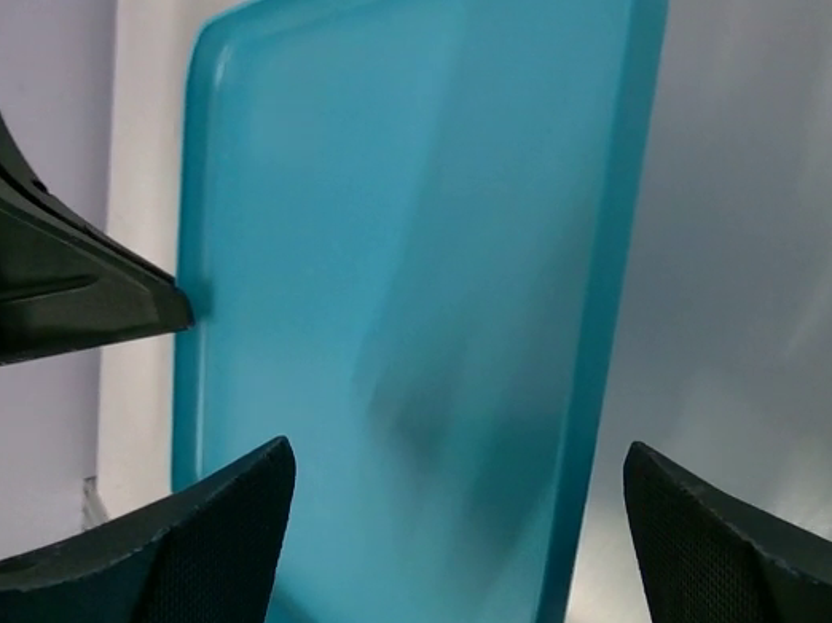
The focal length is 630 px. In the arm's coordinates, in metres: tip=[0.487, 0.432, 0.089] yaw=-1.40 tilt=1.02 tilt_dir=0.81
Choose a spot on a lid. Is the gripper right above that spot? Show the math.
Lid: at (412, 164)
Where the gripper would land: (457, 450)
Error right in the image ≈ -0.005 m
Error up in the image ≈ 0.065 m
Image right, in the arm's axes = (cos(yaw), sin(yaw)) = (cos(-1.40), sin(-1.40)) = (0.170, -0.985)
Image up, in the arm's axes = (-sin(yaw), cos(yaw)) = (0.985, 0.170)
Move = error right * image right + error up * image up = -0.005 * (0.170, -0.985) + 0.065 * (0.985, 0.170) = (0.063, 0.016) m
Goal = tip + move = (0.487, 0.432) + (0.063, 0.016) = (0.550, 0.448) m
Distance to move = sqrt(0.063^2 + 0.016^2) = 0.065 m
Lined up (within 0.02 m)? 0.065 >= 0.02, so no
